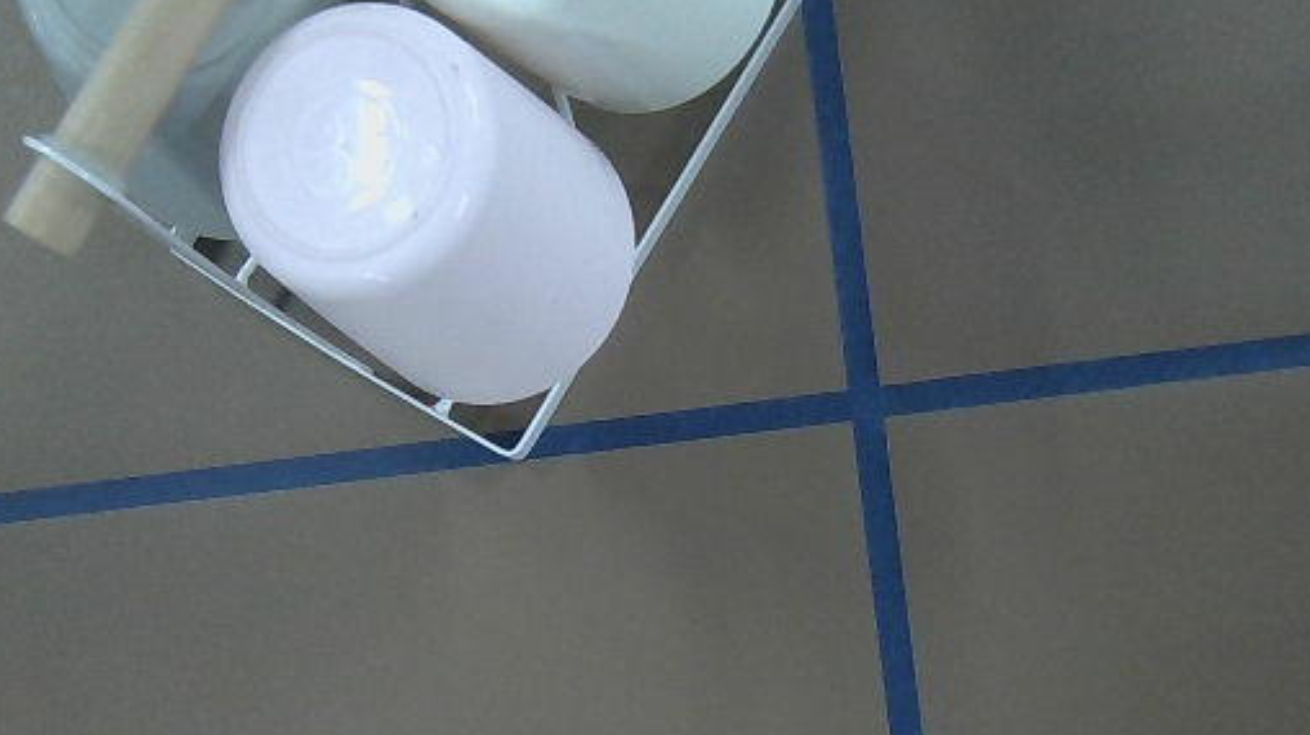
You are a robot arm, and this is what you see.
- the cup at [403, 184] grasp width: 6.2 centimeters
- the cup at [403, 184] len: 9.9 centimeters
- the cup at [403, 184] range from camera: 22.8 centimeters
